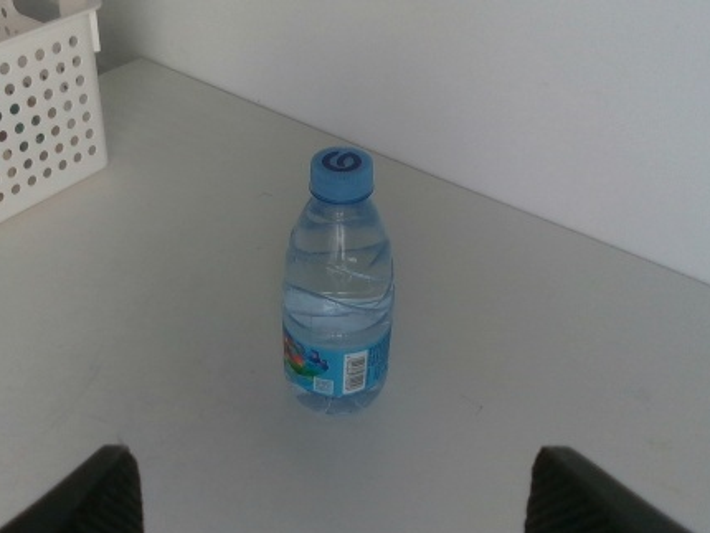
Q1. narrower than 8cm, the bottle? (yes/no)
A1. Yes

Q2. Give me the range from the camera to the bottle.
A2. 38.4cm

